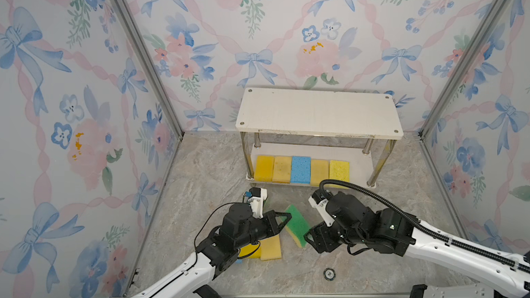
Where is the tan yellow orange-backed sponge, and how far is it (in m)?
(282, 165), 1.002 m
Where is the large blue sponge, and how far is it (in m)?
(300, 166), 1.009 m
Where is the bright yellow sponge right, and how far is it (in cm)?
(263, 168), 98.1 cm
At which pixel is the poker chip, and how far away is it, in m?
(328, 274), 0.830 m
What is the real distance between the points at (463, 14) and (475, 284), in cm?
88.4
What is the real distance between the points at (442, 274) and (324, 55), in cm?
86.2
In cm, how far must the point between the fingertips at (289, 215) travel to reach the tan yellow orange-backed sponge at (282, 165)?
26.6
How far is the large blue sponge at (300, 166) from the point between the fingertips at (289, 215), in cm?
27.4
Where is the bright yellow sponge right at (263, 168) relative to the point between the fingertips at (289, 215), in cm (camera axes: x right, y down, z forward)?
-9.9, -13.6, 19.9
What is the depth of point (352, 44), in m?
0.944
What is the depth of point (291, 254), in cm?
87.1
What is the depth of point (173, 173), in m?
1.089
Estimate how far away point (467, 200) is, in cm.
97.8
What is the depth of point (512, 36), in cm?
79.2
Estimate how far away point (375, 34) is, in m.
0.913
